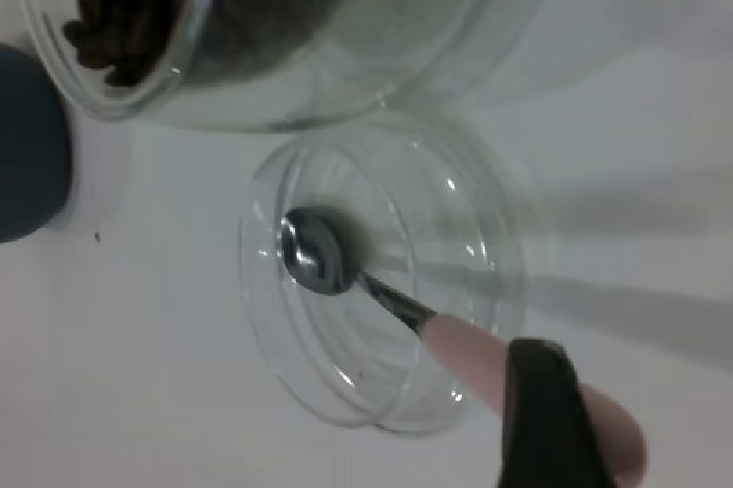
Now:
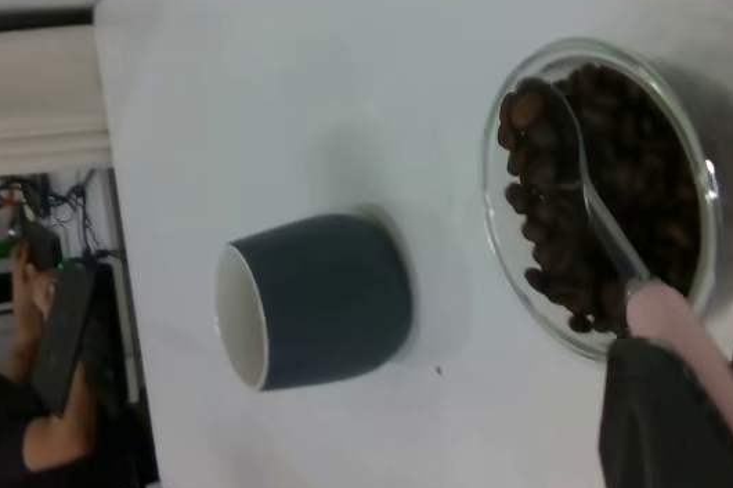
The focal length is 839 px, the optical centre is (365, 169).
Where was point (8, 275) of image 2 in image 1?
out of view
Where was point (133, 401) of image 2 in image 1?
out of view
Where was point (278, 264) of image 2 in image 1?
out of view
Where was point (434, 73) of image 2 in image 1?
out of view
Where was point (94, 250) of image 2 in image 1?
out of view
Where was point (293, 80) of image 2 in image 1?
out of view
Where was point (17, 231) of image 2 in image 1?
out of view
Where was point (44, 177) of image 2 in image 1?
out of view
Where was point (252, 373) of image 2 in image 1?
out of view
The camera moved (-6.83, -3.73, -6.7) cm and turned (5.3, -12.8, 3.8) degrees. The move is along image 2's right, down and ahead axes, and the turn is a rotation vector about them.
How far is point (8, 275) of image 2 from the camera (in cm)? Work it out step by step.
Same point in image 1: out of view, so can't triangulate
Estimated depth ≈ 223.4 cm
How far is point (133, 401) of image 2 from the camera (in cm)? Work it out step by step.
Same point in image 1: out of view, so can't triangulate
Estimated depth ≈ 149.0 cm
